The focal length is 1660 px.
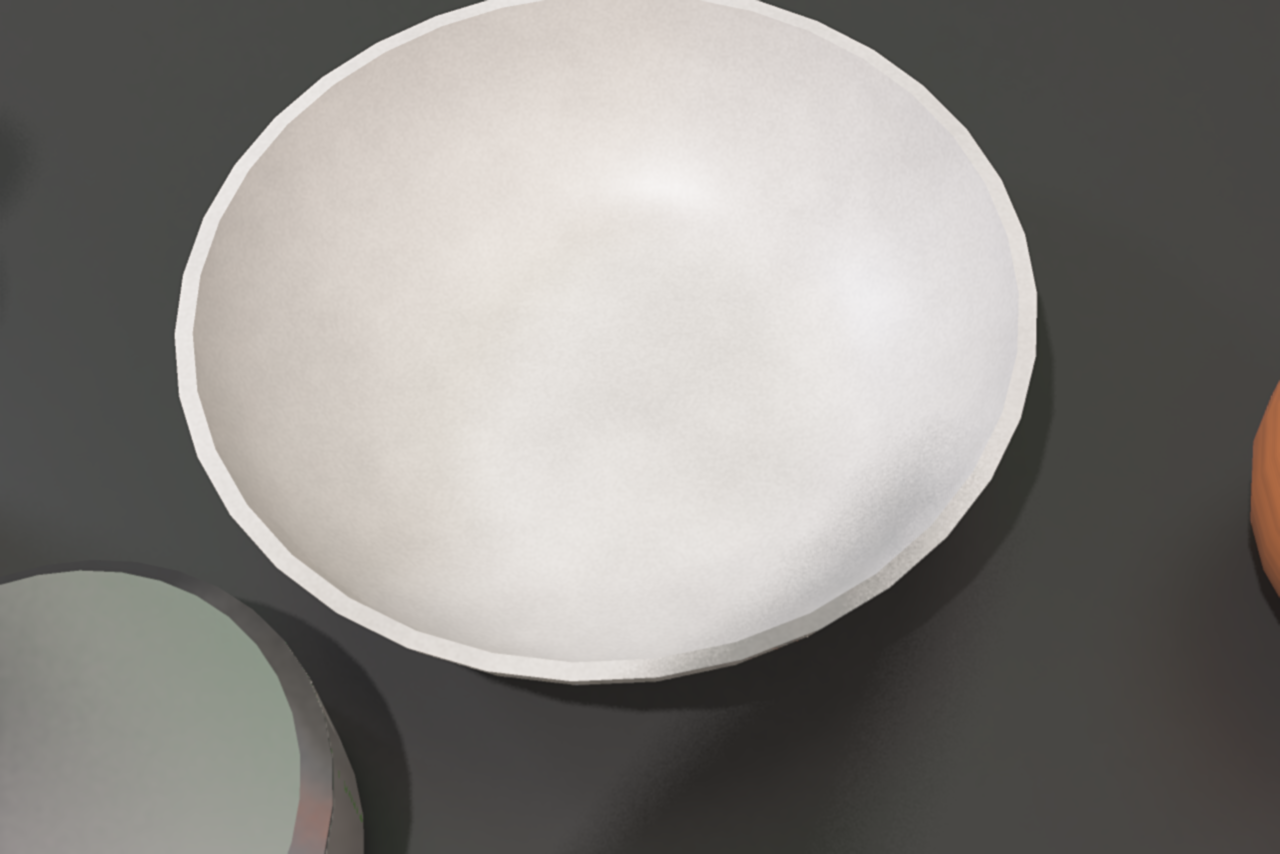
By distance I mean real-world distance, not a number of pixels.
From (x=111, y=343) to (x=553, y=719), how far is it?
0.121 m

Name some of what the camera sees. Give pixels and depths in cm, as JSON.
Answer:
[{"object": "bowl", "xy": [606, 334], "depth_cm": 32.2}]

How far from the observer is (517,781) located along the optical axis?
0.279 meters

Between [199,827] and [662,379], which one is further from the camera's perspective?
[662,379]

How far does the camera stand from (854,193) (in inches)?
12.63

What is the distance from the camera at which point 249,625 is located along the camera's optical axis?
10.18 inches

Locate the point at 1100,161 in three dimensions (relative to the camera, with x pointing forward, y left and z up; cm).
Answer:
(34.6, -9.6, 5.5)

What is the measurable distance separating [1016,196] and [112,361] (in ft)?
0.609

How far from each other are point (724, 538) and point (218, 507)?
95mm

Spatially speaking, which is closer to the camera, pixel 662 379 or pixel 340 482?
pixel 340 482

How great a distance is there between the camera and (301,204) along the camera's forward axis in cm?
31.4

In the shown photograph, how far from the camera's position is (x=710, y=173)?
334 mm

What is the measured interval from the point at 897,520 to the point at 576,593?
2.25 inches

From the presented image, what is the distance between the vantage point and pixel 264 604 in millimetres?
298

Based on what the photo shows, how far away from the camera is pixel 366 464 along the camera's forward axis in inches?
11.90

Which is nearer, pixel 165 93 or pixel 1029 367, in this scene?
pixel 1029 367

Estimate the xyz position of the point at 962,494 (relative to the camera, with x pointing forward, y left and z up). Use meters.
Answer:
(0.262, -0.051, -0.011)

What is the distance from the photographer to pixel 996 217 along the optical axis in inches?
11.50
